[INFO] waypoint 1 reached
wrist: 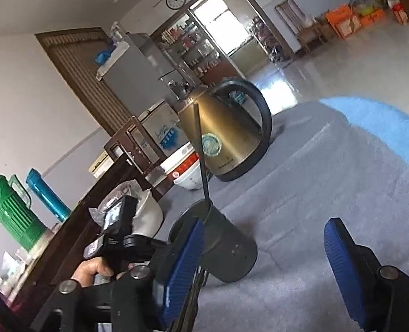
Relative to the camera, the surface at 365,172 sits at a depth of 0.3 m.
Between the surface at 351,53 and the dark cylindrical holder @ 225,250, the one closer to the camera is the dark cylindrical holder @ 225,250.
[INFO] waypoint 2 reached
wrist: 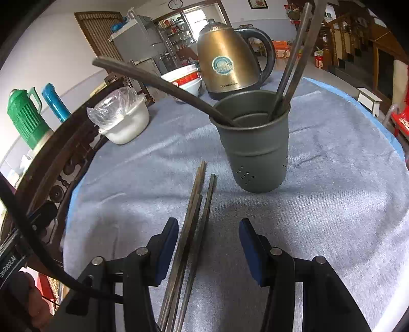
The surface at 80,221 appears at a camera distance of 0.3 m.
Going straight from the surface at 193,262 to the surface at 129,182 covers 0.2 m.
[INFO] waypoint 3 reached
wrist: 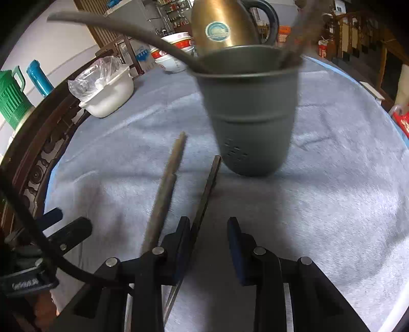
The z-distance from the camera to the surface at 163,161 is 0.2 m.
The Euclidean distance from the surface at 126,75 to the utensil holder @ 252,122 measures 0.4 m.
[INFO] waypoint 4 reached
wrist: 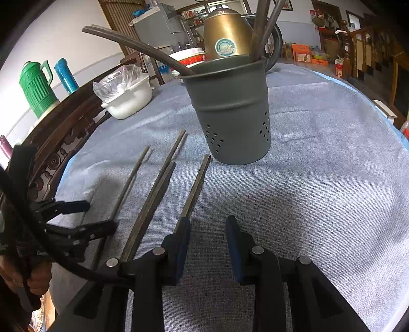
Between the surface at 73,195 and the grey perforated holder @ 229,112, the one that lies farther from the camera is the surface at 73,195.
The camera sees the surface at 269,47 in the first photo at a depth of 4.4 m.
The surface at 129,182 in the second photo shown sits 0.3 m from the camera.
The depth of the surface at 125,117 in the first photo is 3.2 m.
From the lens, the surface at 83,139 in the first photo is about 2.4 m away.
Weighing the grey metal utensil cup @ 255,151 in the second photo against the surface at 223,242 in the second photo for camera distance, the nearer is the grey metal utensil cup @ 255,151 in the second photo.
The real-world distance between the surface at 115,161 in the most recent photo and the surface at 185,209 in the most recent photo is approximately 0.2 m.
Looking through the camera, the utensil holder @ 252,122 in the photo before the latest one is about 0.1 m away.
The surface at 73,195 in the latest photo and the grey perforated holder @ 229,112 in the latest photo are 0.3 m apart.
